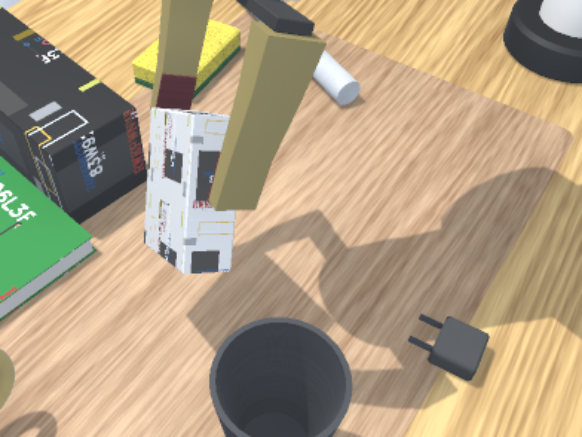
**Question:** Determine whether the cup at pixel 279,399 or the box at pixel 36,107 is closer to the camera.
**Answer:** The cup sits closer.

**Question:** Determine whether the surface at 161,113 or the surface at 8,49 is closer to the camera.
**Answer:** The surface at 161,113 sits closer.

**Question:** Determine whether the surface at 428,133 or the surface at 248,419 is closer to the camera.
**Answer:** The surface at 248,419 sits closer.

